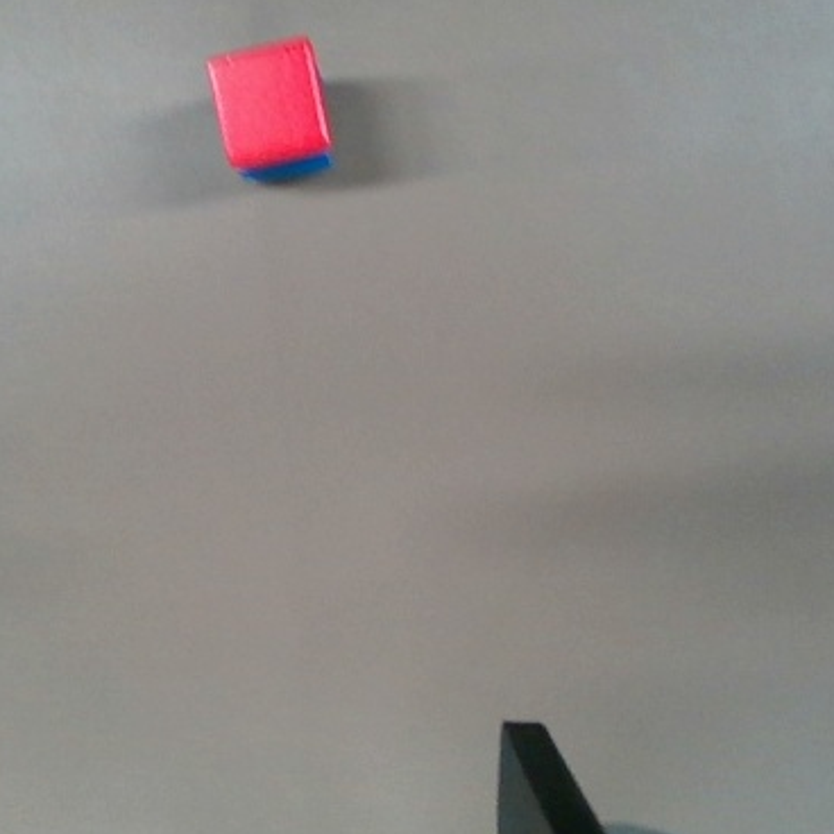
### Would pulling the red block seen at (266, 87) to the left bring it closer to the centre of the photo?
no

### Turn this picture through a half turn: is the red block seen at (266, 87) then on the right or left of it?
right

